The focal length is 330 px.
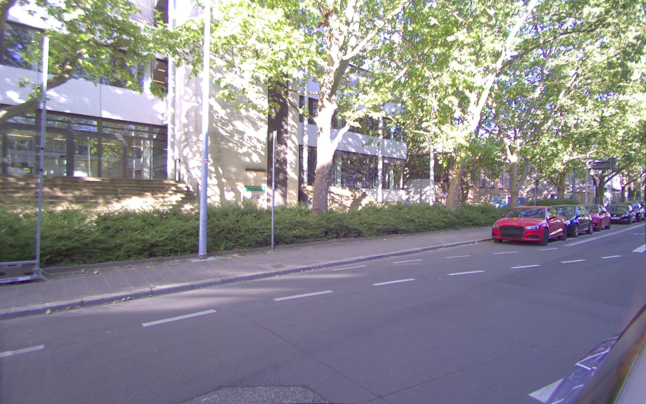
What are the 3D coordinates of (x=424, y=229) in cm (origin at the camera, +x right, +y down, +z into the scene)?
(453, 128, 1433)

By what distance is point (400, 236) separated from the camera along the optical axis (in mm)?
12876

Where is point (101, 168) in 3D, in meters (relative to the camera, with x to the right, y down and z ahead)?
(-11.66, -1.55, 17.91)

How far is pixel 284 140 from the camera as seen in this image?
19307 millimetres

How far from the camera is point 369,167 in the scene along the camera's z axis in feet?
122

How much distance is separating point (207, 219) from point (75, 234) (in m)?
3.02

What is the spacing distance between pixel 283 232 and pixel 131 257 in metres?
3.96

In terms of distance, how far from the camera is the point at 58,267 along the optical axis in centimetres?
637

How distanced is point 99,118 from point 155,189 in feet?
21.6

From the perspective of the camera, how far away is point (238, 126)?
57.1ft

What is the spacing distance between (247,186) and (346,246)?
9176 mm

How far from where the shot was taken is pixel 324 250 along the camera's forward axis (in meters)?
9.38

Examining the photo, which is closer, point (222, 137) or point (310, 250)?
point (310, 250)

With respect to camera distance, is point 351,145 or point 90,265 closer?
point 90,265

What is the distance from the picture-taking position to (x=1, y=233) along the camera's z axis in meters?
5.98

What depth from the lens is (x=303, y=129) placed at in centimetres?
2148

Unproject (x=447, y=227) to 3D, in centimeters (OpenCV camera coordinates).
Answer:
(601, 133, 1560)

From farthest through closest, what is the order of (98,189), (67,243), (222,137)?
1. (222,137)
2. (98,189)
3. (67,243)

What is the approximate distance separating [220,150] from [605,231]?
20134 millimetres

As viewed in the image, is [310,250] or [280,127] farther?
[280,127]

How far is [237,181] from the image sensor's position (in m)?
17.4

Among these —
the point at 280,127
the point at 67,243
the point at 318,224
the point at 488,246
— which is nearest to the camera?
the point at 67,243

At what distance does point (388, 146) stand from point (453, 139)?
59.2 ft
